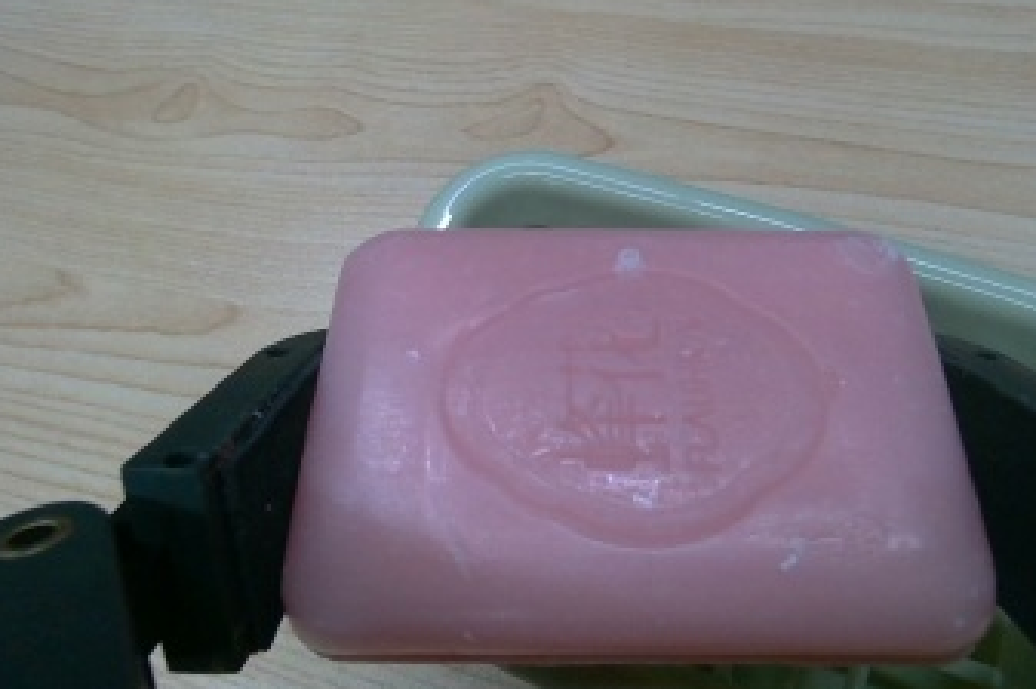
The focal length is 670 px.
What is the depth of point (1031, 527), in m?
0.07
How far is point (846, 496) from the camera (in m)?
0.07
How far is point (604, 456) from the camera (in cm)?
7.3
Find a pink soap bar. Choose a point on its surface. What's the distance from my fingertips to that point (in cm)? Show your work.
Where the fingertips would meet: at (616, 392), depth ≈ 11.2 cm
Pink soap bar: at (634, 469), depth ≈ 7.2 cm
Forward = object depth − fingertip depth = 7.2 − 11.2 = -4.0 cm
Right of the fingertips ≈ -0.1 cm
Down from the fingertips ≈ 0.5 cm
Total distance = √(forward² + right² + down²) = √((-4.0)² + (-0.1)² + 0.5²) = 4.0 cm
